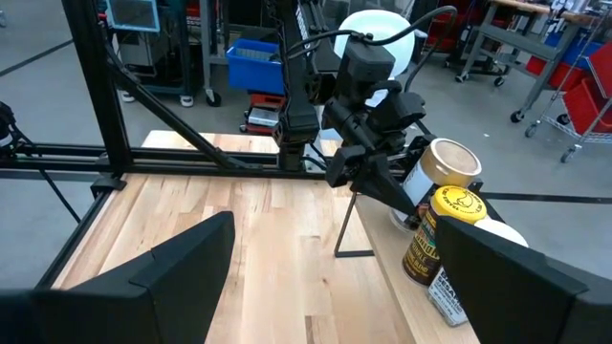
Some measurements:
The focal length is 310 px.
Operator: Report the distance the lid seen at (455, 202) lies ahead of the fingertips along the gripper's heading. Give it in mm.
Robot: 173
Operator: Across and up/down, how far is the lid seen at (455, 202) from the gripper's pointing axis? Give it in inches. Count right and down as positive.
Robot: (5.2, 2.9)
